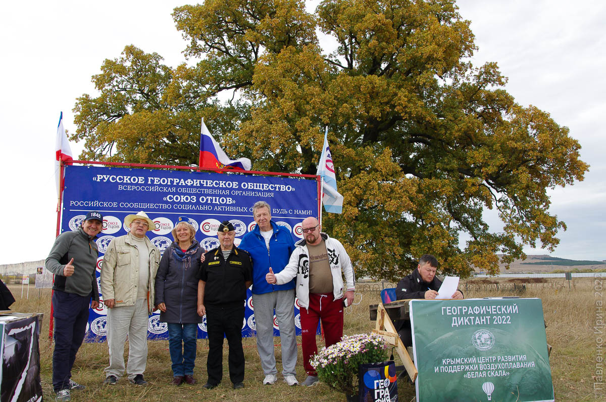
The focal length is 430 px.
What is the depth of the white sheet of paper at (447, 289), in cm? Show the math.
Opposite edges: (454, 276), (443, 299)
True size ≈ 25.1 cm
Size in the image = √((454 − 443)² + (299 − 276)²) = 25 px
Depth = focal length × true size ÷ size in the image = 430 × 25.1 ÷ 25 = 431.7 cm
